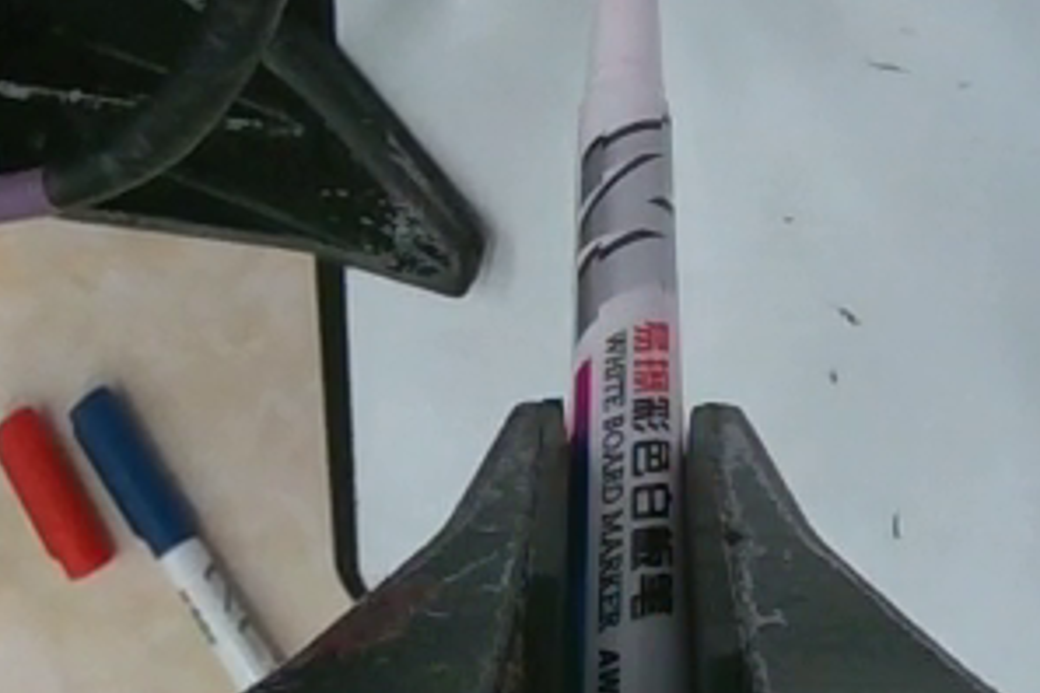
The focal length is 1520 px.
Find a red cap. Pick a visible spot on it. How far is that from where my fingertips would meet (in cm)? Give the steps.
Where the fingertips would meet: pixel (643, 433), depth: about 14.9 cm
Red cap: pixel (47, 484), depth: about 35.5 cm
Ahead = object depth - fingertip depth = 35.5 - 14.9 = 20.6 cm
Right of the fingertips: about -14.6 cm
Down from the fingertips: about 4.1 cm
Straight-line distance = sqrt(ahead^2 + right^2 + down^2) = sqrt(20.6^2 + (-14.6)^2 + 4.1^2) = 25.6 cm
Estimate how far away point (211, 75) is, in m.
0.188
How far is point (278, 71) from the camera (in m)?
0.222
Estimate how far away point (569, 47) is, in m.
0.221
